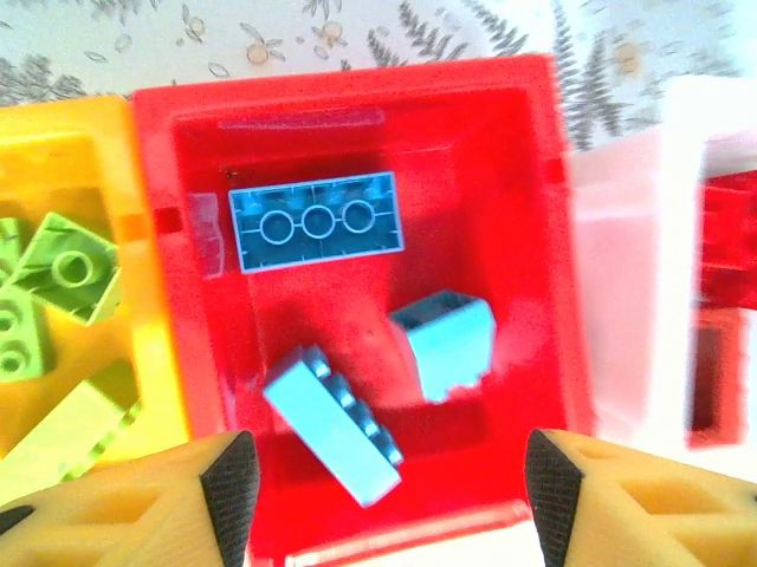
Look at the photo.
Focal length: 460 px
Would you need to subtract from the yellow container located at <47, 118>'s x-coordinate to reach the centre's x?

No

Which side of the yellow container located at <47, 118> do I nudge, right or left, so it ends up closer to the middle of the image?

Left

